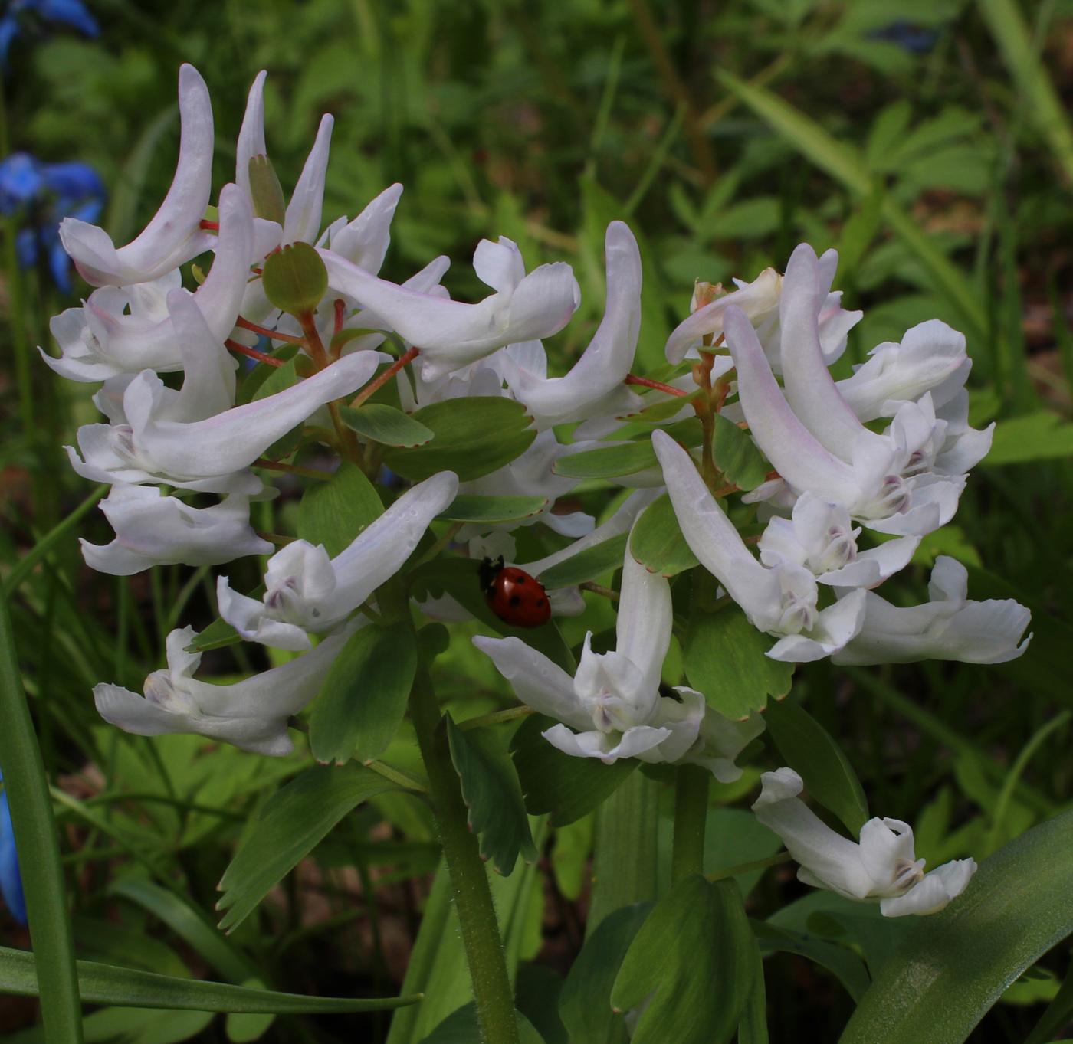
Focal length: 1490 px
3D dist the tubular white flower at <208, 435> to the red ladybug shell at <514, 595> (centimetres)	2.6
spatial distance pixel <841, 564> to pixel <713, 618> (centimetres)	1.2
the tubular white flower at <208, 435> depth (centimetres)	10.9
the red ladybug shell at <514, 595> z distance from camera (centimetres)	11.3
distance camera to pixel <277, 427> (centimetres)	10.9
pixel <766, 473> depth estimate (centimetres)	11.2
